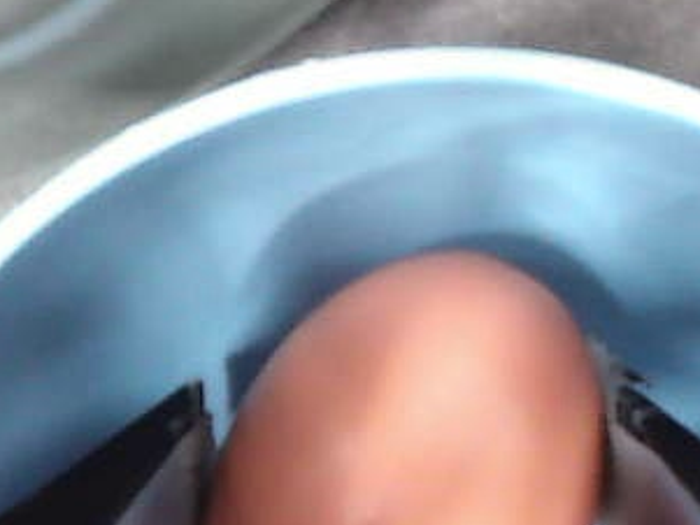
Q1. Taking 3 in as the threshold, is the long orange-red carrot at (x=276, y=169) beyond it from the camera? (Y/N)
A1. I can't find the long orange-red carrot in this picture.

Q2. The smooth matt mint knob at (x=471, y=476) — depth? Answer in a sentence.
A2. I don't see a smooth matt mint knob.

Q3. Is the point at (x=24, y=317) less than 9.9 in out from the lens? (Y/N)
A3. Y

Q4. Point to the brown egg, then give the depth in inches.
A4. (x=401, y=488), 4.2 in

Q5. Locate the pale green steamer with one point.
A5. This photo doesn't show any pale green steamer.

